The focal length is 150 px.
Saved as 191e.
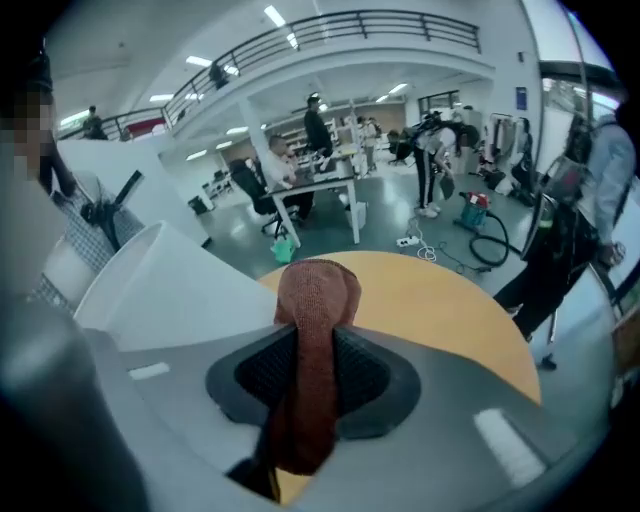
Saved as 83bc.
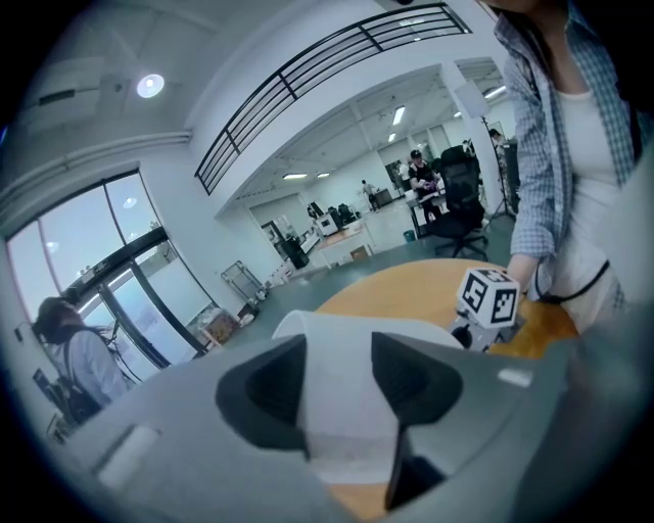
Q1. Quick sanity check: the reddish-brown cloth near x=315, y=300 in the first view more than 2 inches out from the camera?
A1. Yes

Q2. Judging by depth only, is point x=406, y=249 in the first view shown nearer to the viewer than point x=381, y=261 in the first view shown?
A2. No

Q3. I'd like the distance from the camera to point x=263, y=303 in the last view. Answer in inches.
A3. 128.6

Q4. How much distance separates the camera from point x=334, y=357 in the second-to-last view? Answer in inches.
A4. 3.7

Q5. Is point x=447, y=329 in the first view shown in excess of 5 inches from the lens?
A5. Yes

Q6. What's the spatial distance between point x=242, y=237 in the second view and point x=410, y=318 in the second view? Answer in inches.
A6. 165.5

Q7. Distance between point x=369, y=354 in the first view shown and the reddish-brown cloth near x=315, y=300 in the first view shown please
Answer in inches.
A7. 1.9

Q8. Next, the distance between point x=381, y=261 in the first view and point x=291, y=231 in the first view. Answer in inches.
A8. 52.2

